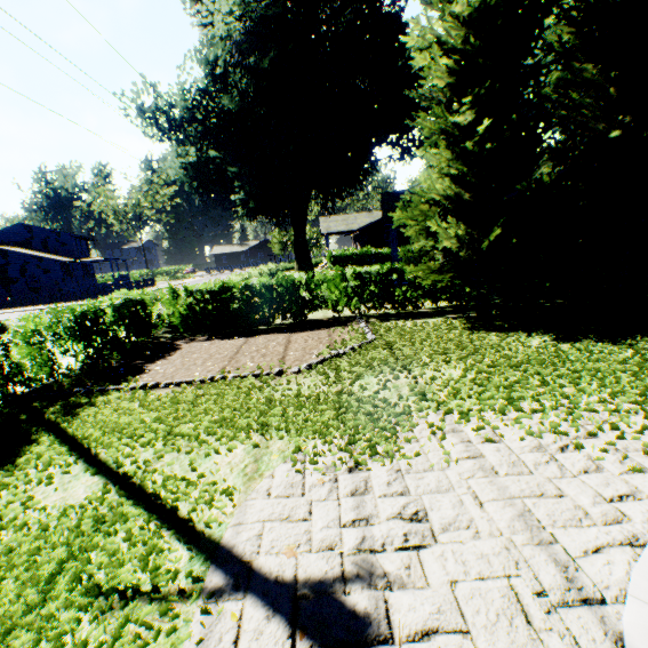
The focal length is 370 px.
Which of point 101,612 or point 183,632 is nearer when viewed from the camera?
point 183,632

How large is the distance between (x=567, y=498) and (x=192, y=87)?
2661cm

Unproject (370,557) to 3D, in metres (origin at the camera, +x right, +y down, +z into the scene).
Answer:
(0.40, 1.99, 3.03)

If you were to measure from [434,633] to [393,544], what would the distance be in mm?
789

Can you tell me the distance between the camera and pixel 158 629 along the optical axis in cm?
252

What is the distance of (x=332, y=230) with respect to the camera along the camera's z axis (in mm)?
45524

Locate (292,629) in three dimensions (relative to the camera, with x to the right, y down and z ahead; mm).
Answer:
(-229, 2162, 2482)

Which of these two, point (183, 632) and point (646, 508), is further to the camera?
point (646, 508)

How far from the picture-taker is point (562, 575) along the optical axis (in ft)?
8.87

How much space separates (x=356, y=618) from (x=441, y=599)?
0.65 meters

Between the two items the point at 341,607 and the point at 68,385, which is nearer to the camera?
the point at 341,607

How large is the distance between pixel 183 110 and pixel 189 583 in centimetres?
2682

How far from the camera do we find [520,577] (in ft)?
8.91

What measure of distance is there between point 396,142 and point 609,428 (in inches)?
1432

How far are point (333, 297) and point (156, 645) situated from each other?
1237cm

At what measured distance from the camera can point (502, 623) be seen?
2.40 metres

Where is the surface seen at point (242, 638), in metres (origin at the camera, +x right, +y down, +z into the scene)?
(-0.57, 2.20, 2.45)

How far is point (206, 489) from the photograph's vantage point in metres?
4.12

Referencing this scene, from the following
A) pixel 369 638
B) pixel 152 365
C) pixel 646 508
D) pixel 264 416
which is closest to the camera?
pixel 369 638

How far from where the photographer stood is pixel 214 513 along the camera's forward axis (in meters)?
3.76

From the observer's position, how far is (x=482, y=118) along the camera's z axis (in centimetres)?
960

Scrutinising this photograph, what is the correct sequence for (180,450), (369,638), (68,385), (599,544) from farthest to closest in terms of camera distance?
(68,385), (180,450), (599,544), (369,638)

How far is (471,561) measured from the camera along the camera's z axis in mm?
2892
